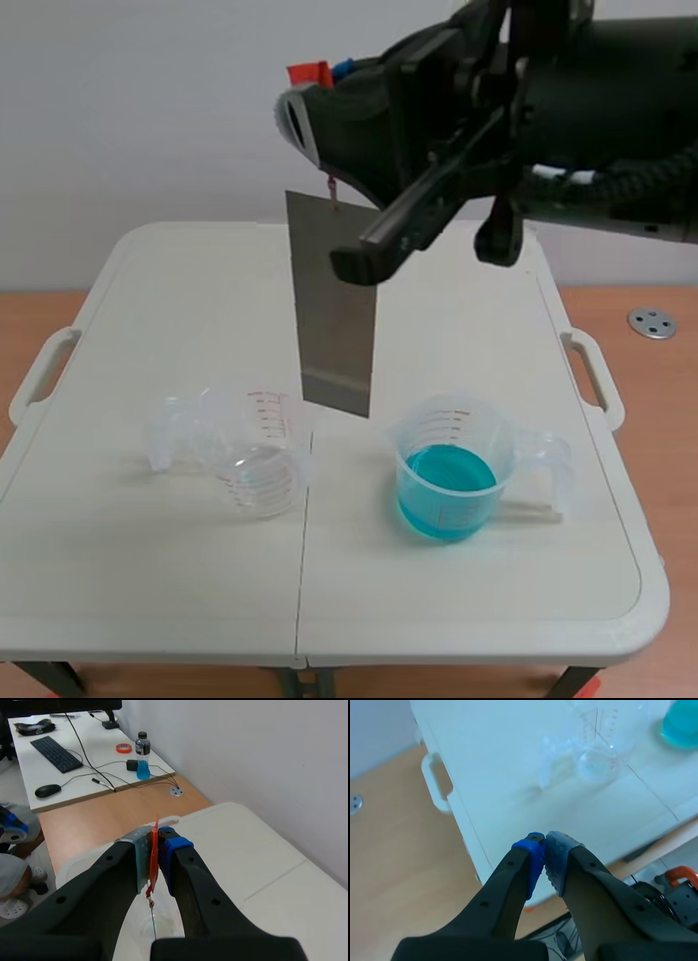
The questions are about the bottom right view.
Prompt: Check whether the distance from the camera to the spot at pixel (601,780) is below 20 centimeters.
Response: No

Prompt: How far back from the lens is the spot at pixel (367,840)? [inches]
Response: 25.0 inches

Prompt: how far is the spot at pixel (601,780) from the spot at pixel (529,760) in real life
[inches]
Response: 5.0 inches

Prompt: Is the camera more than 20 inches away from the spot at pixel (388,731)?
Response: Yes

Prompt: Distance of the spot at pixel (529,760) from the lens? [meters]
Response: 0.365 meters

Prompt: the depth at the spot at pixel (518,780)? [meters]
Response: 0.353 meters

